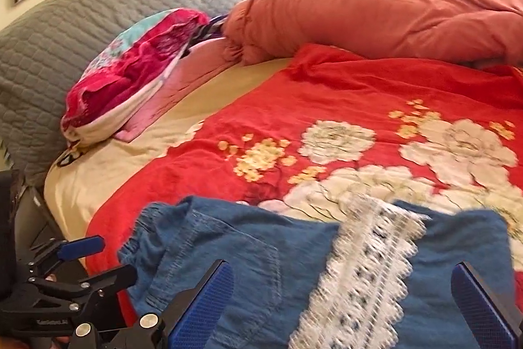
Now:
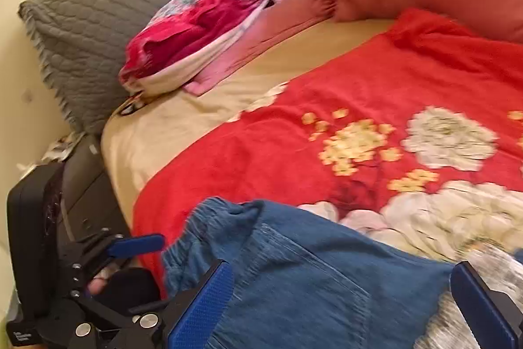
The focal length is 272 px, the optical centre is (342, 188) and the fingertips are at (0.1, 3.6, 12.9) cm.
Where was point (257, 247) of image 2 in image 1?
[190, 225]
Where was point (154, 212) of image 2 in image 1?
[105, 230]
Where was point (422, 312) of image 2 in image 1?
[321, 255]
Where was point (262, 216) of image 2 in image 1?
[192, 205]
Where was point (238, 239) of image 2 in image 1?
[176, 224]
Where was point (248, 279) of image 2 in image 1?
[185, 250]
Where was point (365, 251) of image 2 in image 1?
[271, 221]
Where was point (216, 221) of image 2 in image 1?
[158, 212]
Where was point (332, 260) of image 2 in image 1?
[246, 229]
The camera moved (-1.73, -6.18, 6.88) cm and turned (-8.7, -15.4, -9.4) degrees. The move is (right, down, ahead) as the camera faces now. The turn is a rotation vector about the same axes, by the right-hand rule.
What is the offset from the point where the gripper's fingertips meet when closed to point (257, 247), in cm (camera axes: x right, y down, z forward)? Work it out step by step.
Match in image 1: (190, 225)
Lens distortion: large, but it has little effect on this depth
Corrected for the turn = (190, 225) rotated by (8.7, 15.4, 9.4) degrees = (275, 165)
Disparity in y = 165 - 247 = -82 px
Pixels from centre = 165 - 188 = -23 px
Depth = (focal length * move down - pixels from centre * move ahead) / disparity = (272 * (-6.18) - (-23) * 6.88) / (-82) = (-1680.96 - (-158.24)) / (-82) = -1522.72 / (-82) = 18.6 cm
Right of the camera: about -6.1 cm
Down from the camera: about 4.3 cm
From the fingertips = (right, down, depth) - fingertips = (-6.1, 4.3, 18.6) - (0.1, 3.6, 12.9) = (-6.2, 0.7, 5.7) cm
Between the fingers? no
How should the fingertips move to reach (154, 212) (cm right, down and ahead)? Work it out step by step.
Match in image 1: (105, 230)
Lens distortion: too large to triangulate
Depth by eye: about 26.6 cm
Right of the camera: about -22.3 cm
Down from the camera: about 2.9 cm
From the fingertips = (right, down, depth) - fingertips = (-22.3, 2.9, 26.6) - (0.1, 3.6, 12.9) = (-22.4, -0.7, 13.7) cm
Between the fingers? no
